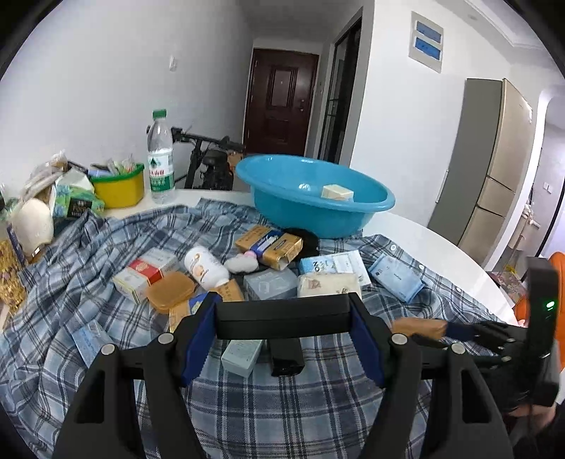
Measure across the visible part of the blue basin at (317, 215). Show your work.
Real size: about 23.9 cm
Edge pixels: (239, 178), (376, 213)
Size in the image = sqrt((376 - 239)^2 + (213 - 178)^2) = 141 px
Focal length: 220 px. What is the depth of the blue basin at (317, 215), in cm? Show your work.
Depth = focal length * real size / size in the image = 220 * 23.9 / 141 = 37.3 cm
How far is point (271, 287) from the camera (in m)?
0.266
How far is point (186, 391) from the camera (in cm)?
15.3
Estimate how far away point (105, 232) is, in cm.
26.3
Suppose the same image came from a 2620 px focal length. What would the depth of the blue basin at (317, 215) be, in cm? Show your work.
Depth = focal length * real size / size in the image = 2620 * 23.9 / 141 = 444.1 cm
